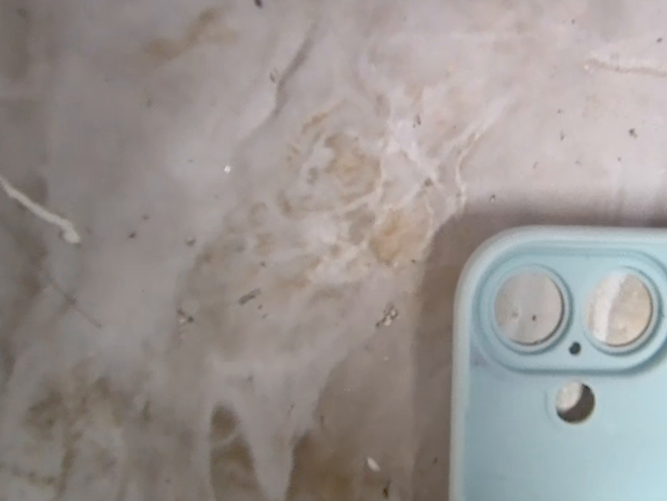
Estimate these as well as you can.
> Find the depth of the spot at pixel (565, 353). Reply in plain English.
It's 94 millimetres away.
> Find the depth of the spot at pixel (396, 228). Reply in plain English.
It's 99 millimetres away.
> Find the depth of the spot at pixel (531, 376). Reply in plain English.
It's 95 millimetres away.
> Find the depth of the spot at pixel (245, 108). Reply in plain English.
It's 104 millimetres away.
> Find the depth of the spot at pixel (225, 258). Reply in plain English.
It's 106 millimetres away.
